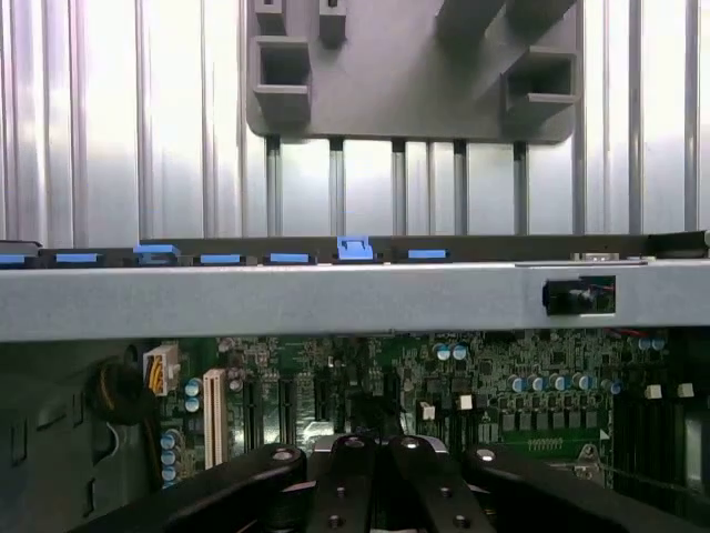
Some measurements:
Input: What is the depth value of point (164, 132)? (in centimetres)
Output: Point (164, 132) has a depth from the camera of 26.8 cm.
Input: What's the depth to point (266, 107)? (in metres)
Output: Measured from the camera, point (266, 107) is 0.249 m away.
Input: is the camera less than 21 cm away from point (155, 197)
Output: No.
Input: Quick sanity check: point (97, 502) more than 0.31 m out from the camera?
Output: No.
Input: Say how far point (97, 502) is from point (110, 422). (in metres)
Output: The estimated distance from point (110, 422) to point (97, 502) is 0.041 m.
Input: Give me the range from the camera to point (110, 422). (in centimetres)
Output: Point (110, 422) appears at a camera distance of 19.3 cm.
